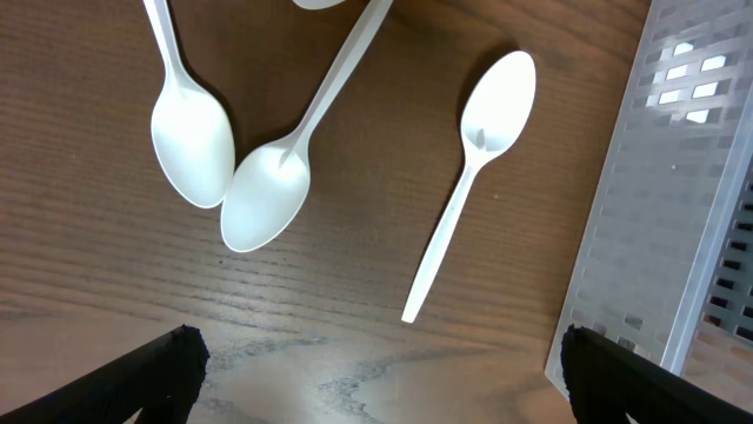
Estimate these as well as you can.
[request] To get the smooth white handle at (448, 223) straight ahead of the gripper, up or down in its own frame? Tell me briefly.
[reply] The gripper should go down.
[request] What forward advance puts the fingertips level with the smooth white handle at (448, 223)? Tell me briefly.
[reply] The smooth white handle at (448, 223): 5.3 inches.
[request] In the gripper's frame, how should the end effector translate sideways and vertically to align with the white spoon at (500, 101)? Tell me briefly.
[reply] You'd move 2.7 inches right and 1.3 inches up.
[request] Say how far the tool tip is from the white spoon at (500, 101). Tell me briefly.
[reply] 6.7 inches from the fingertips.
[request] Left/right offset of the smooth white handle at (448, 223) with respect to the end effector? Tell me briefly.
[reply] Approximately 1.7 inches right.
